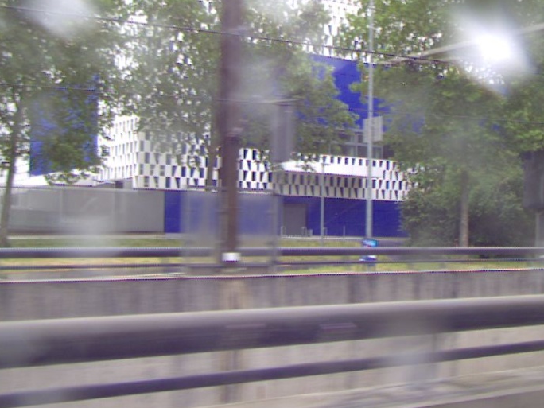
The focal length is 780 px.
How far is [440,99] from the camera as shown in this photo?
3192 cm

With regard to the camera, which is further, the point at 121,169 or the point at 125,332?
the point at 121,169

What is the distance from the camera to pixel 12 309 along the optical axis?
9.98 meters

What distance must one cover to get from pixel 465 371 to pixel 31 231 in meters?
39.0

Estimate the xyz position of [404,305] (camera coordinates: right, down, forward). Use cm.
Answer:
(230, 168, 1356)

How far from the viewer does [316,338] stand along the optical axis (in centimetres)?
1254

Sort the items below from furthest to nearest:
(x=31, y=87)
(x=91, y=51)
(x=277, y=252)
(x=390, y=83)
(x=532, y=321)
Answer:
(x=91, y=51) → (x=31, y=87) → (x=390, y=83) → (x=532, y=321) → (x=277, y=252)

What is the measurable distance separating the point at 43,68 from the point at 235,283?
26946mm

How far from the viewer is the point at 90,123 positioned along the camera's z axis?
141ft

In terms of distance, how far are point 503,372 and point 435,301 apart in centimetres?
225

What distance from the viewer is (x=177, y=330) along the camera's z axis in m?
11.2

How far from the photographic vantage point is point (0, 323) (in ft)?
32.4

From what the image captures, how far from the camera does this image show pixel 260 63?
41.8m

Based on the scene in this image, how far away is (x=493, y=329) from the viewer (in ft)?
48.5

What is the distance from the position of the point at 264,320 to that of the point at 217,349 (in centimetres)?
89

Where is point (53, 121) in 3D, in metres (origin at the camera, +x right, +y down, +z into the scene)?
(-11.59, -4.20, 41.62)

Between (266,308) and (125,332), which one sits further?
(266,308)

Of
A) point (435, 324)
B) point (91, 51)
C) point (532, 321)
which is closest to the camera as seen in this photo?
point (435, 324)

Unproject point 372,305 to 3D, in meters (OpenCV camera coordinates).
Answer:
(1.70, 1.65, 13.23)

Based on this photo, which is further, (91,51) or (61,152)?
(91,51)

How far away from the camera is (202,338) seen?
1141 cm

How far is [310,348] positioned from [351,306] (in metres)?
1.02

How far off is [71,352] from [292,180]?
163 feet
